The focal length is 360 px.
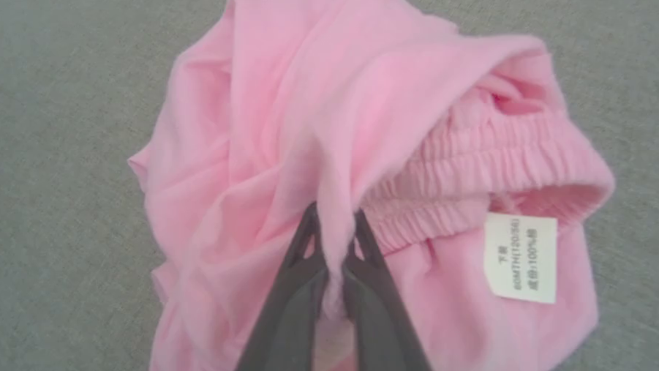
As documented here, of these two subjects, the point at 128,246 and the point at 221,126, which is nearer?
the point at 221,126

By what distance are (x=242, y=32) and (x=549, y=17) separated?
0.180 meters

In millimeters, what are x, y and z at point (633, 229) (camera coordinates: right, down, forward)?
(122, 18, 146)

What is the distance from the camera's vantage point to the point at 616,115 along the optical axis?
0.172 metres

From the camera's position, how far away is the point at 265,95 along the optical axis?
13.5 cm

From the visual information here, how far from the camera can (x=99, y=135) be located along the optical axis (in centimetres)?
20.7

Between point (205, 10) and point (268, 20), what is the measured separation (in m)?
0.132

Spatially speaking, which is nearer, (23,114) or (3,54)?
(23,114)

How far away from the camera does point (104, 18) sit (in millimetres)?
262

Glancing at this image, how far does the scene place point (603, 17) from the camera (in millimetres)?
206

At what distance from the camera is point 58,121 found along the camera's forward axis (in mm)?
218

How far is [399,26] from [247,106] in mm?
65

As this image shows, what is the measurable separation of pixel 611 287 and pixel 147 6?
1.053 ft

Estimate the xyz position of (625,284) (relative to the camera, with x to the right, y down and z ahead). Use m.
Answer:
(0.111, 0.037, 0.137)

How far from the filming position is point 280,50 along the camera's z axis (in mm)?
140

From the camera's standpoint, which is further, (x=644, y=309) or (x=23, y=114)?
(x=23, y=114)

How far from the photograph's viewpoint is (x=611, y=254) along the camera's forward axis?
0.467 feet

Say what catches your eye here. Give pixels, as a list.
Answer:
- garment [305, 114]
